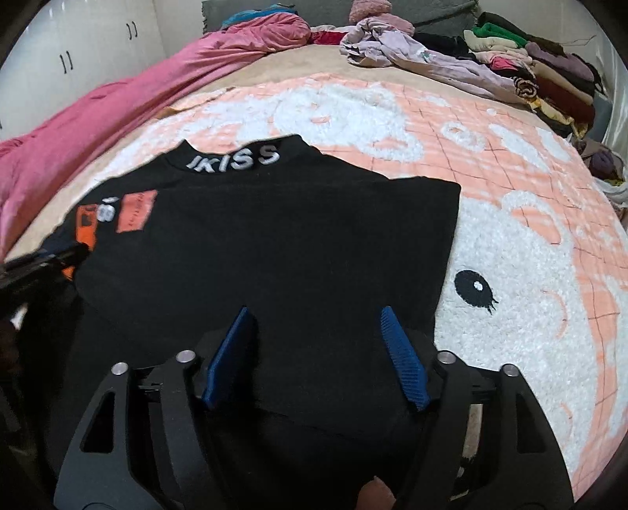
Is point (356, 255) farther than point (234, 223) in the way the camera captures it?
No

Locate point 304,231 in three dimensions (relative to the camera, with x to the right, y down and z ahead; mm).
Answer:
(-5, -12, 148)

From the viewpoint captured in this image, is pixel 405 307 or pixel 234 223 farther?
pixel 234 223

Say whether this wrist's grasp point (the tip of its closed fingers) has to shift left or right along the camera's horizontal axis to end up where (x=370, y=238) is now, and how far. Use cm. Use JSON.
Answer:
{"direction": "right", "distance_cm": 3.3}

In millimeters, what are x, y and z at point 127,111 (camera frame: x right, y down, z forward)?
(-493, -369, 419)

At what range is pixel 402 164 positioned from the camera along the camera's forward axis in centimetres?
20.9

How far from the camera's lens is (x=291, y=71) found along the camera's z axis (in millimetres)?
543

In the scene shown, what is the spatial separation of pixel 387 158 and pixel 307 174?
0.294 ft

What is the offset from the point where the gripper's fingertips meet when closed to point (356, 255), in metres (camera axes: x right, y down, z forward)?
(0.023, -0.033, 0.006)

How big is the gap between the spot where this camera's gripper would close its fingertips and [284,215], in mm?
68

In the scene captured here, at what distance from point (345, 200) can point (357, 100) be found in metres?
0.256

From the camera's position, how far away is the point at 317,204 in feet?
0.523

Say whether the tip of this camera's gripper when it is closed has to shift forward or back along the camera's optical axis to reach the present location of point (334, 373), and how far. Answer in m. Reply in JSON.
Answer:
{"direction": "back", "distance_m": 0.029}

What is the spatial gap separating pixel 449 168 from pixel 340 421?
0.759 feet

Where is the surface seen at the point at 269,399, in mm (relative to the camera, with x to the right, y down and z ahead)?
(-20, 69, 95)

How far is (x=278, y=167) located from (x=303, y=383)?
0.530 ft

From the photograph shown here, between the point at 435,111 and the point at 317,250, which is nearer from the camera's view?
the point at 317,250

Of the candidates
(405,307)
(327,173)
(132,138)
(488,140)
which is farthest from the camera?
(132,138)

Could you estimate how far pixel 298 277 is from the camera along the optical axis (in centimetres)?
13.1

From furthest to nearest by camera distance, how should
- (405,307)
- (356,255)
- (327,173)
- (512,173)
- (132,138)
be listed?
1. (132,138)
2. (512,173)
3. (327,173)
4. (356,255)
5. (405,307)

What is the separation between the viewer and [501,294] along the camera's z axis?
0.124 m

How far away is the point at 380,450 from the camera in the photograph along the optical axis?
0.252ft

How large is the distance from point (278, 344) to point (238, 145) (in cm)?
23.0

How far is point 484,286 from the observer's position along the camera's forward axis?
12.9cm

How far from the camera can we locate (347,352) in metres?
0.106

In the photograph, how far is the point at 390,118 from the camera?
274 millimetres

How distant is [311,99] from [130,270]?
0.338m
